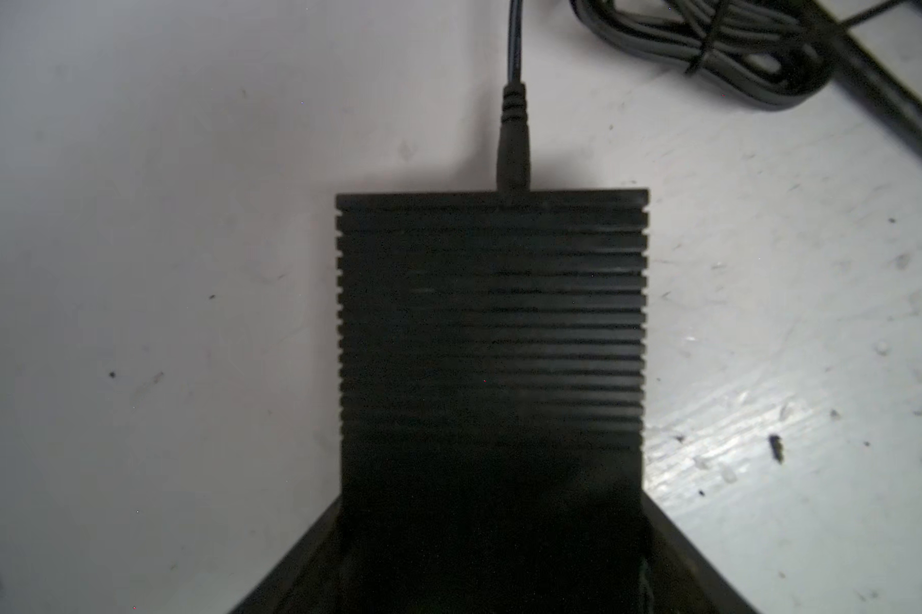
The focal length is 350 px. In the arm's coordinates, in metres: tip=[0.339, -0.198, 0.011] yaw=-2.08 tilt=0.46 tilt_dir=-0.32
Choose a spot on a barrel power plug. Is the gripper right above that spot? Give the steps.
Barrel power plug: at (513, 144)
Where the gripper would land: (487, 486)
Error right in the picture ~ 0.008 m
Error up in the picture ~ 0.085 m
Picture right, in the arm's axes = (cos(yaw), sin(yaw)) = (cos(-2.08), sin(-2.08)) = (-0.487, -0.873)
Picture up, in the arm's axes = (-sin(yaw), cos(yaw)) = (0.873, -0.487)
Move = error right * picture right + error up * picture up = 0.008 * (-0.487, -0.873) + 0.085 * (0.873, -0.487) = (0.070, -0.048) m
Target = tip + move = (0.339, -0.198) + (0.070, -0.048) = (0.409, -0.246) m
Distance to move = sqrt(0.070**2 + (-0.048)**2) = 0.085 m
Lined up (within 0.02 m)? 0.085 >= 0.02, so no
